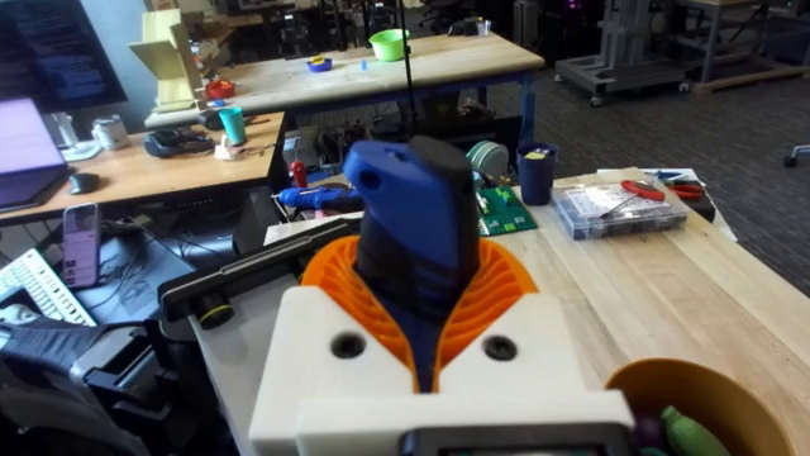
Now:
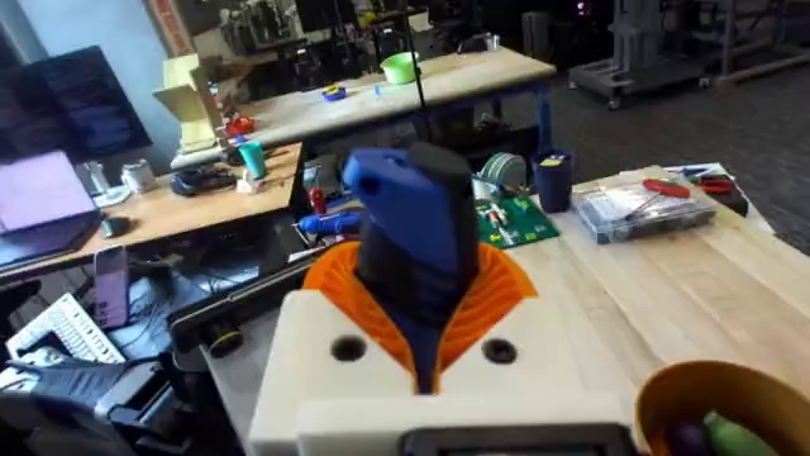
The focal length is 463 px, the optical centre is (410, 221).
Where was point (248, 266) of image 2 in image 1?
[222, 234]
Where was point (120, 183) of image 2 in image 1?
[91, 137]
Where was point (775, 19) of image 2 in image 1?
[756, 32]
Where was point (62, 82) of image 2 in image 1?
[32, 26]
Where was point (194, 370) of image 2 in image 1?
[181, 339]
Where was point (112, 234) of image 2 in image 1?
[79, 191]
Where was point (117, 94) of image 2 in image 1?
[91, 44]
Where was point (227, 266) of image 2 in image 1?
[199, 232]
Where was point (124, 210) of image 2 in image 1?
[94, 167]
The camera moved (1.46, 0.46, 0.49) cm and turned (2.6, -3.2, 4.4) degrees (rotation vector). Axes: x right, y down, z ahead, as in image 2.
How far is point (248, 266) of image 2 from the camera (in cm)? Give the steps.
In image 1: (222, 234)
Lens distortion: small
Without the rotation = (222, 234) rotated by (-2.6, 3.2, -4.4) degrees = (253, 268)
Shift in x = 253 - 248 = 5 px, too small to triangulate
Estimated depth ≈ 152.6 cm
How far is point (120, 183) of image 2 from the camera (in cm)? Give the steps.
In image 1: (91, 137)
Lens distortion: small
Without the rotation = (91, 137) rotated by (-2.6, 3.2, -4.4) degrees = (125, 184)
Shift in x = 125 - 120 = 5 px, too small to triangulate
Estimated depth ≈ 190.9 cm
